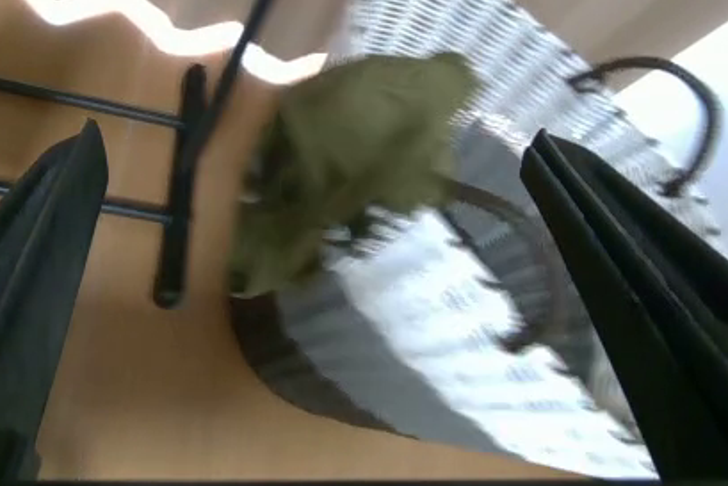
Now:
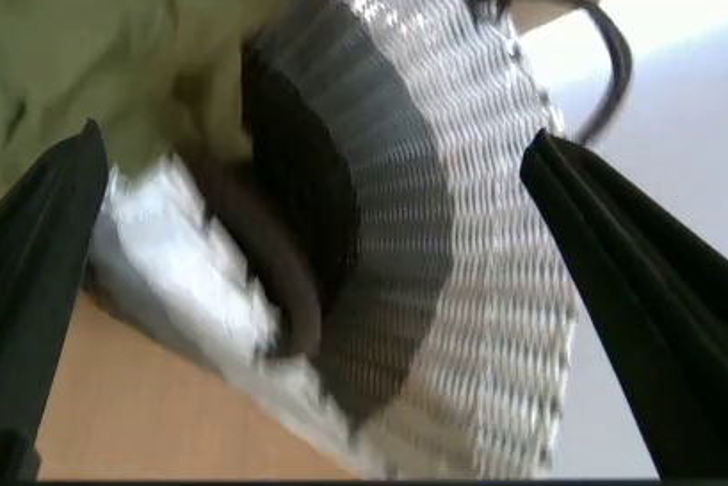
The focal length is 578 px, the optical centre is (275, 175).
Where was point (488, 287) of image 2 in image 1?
hidden
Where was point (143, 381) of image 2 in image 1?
[320, 430]
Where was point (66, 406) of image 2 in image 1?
[263, 456]
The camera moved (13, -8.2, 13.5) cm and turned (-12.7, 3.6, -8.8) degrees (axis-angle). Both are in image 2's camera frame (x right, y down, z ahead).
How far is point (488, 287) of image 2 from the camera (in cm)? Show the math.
Same point in image 1: hidden, so can't triangulate
Depth ≈ 48.9 cm
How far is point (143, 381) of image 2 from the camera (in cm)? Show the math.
Same point in image 1: (320, 430)
Lens distortion: small
Corrected for the turn = (320, 430) rotated by (12.7, -3.6, 8.8) degrees = (254, 290)
Parallax in x = 254 − 143 = 111 px
Pixels from centre = 254 − 275 = -21 px
Depth = (focal length × move right − pixels from centre × move ahead) ÷ parallax = (578 × 13 − (-21) × 13.5) ÷ 111 = (7514 − (-283.5)) ÷ 111 = 7797.5 ÷ 111 = 70.2 cm
